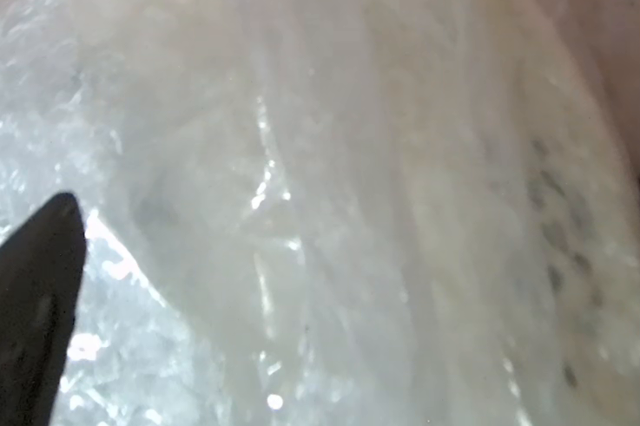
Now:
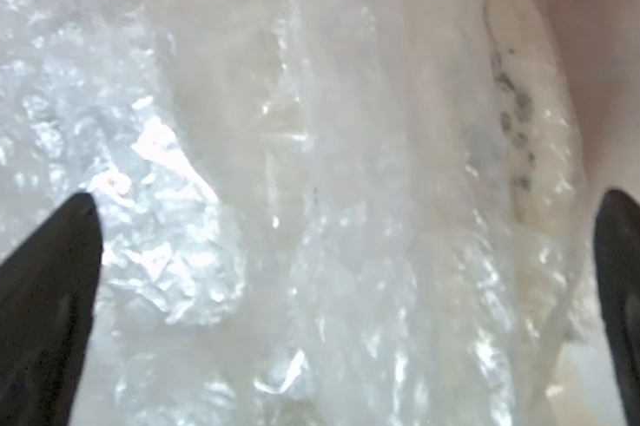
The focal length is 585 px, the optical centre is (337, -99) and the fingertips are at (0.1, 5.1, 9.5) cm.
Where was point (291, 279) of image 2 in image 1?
out of view
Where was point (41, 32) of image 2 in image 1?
out of view
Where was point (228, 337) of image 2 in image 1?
out of view
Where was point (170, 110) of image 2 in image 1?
[122, 223]
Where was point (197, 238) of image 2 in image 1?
[169, 381]
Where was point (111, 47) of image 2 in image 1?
[48, 146]
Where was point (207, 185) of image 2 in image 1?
[176, 316]
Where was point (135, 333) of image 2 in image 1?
out of view
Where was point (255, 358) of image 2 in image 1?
out of view
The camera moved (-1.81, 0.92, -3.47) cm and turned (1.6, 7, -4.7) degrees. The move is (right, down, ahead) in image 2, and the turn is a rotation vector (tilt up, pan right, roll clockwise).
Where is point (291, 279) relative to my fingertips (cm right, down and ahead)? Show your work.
Same point in image 1: out of view, so can't triangulate
Depth ≈ 12.8 cm
Right of the camera ≈ -1.0 cm
Down from the camera ≈ 7.8 cm
Offset = (right, down, depth) - fingertips = (-1.0, 7.8, 12.8) - (0.1, 5.1, 9.5) = (-1.1, 2.7, 3.3) cm
Between the fingers? no
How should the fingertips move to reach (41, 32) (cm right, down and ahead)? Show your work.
Same point in image 1: out of view, so can't triangulate
Depth ≈ 14.6 cm
Right of the camera ≈ -7.4 cm
Down from the camera ≈ 3.1 cm
Offset = (right, down, depth) - fingertips = (-7.4, 3.1, 14.6) - (0.1, 5.1, 9.5) = (-7.5, -2.0, 5.1) cm
Between the fingers? no
